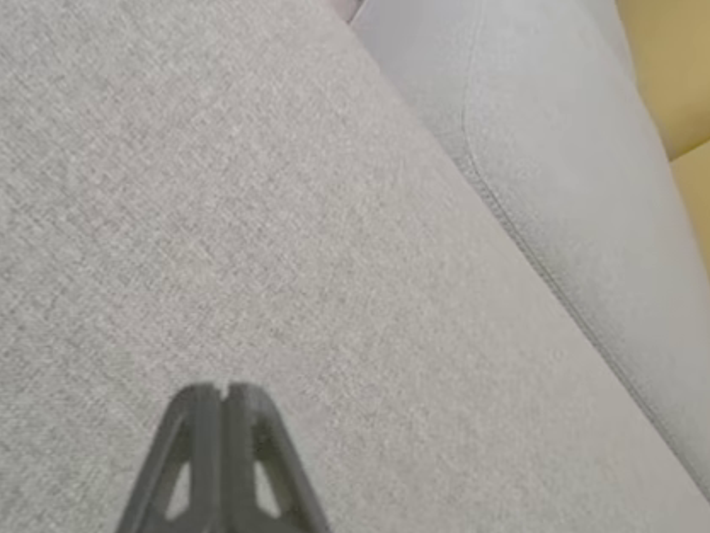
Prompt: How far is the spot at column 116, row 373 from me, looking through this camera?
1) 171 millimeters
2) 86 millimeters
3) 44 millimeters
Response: 1

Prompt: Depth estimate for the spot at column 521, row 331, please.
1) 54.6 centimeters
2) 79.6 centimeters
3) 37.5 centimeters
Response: 3

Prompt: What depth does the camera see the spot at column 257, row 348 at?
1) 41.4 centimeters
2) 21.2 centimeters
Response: 2

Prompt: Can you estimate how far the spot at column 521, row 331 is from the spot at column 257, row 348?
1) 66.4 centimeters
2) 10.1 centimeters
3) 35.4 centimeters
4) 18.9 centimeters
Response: 4

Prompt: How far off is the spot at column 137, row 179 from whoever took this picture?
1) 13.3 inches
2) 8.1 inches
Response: 2

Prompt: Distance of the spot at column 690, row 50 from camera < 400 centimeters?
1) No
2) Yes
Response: 2

